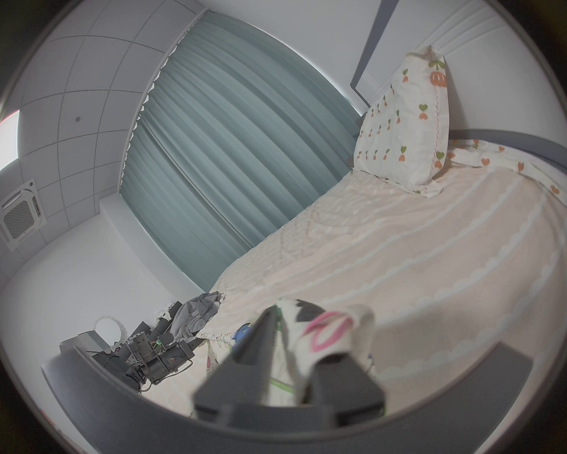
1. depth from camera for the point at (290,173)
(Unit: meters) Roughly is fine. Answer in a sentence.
The z-distance from the camera to the point at (290,173) is 1.33 m.
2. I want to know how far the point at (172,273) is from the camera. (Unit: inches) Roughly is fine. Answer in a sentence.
The estimated depth of the point at (172,273) from the camera is 88 in.
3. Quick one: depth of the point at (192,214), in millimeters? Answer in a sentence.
Relative to the camera, the point at (192,214) sits at a depth of 1777 mm.
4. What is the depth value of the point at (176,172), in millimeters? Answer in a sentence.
The point at (176,172) lies at roughly 1560 mm from the camera.
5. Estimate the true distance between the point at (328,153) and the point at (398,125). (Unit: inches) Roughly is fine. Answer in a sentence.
Measured in 3D, the distance from the point at (328,153) to the point at (398,125) is 37 in.
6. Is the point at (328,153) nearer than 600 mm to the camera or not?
no
